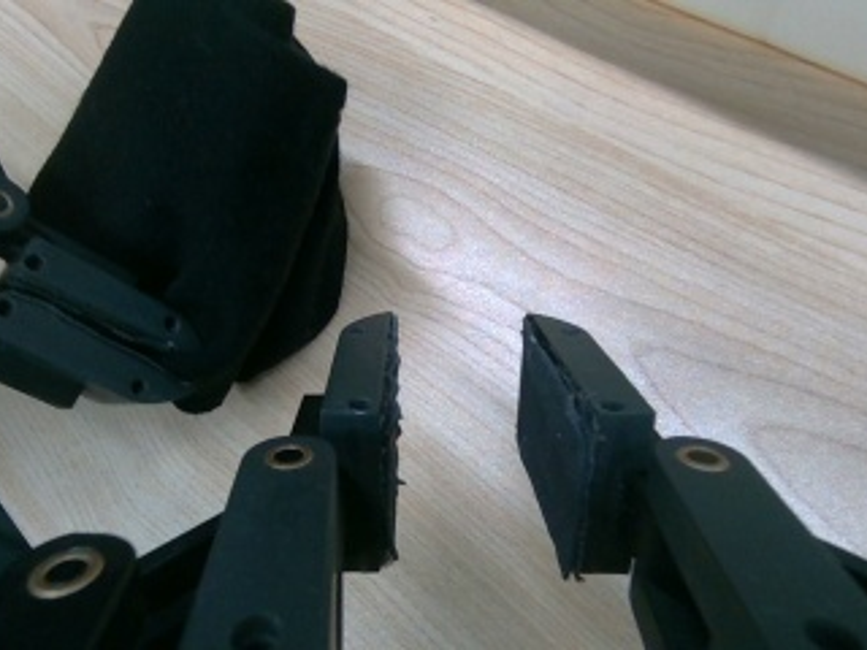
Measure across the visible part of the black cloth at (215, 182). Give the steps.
Physical span ≈ 7.7 cm
Edges: (111, 44), (323, 325)
Span in the image = √((323 − 111)² + (325 − 44)²) = 352 px
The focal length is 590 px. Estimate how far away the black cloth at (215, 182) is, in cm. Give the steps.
Distance = focal length × physical span / span in the image = 590 × 7.7 / 352 = 12.9 cm
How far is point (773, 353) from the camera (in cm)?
12.9
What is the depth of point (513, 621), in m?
0.12
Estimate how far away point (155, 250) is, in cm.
12.2
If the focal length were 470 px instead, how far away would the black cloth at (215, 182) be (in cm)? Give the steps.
Distance = focal length × physical span / span in the image = 470 × 7.7 / 352 = 10.3 cm
